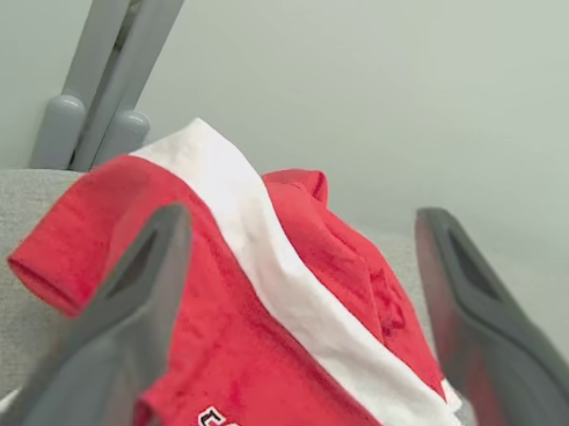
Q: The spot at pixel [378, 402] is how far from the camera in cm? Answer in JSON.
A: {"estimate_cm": 19.2}
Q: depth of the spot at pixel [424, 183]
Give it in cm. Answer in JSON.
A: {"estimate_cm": 79.2}
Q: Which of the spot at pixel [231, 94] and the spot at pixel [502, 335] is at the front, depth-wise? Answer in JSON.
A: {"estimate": "spot at pixel [502, 335]"}
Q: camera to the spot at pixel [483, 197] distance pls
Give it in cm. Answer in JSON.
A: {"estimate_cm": 84.0}
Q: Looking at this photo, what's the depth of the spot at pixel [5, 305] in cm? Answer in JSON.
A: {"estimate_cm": 27.3}
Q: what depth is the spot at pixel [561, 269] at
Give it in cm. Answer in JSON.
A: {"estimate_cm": 102.6}
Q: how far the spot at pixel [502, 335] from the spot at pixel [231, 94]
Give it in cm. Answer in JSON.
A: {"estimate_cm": 57.5}
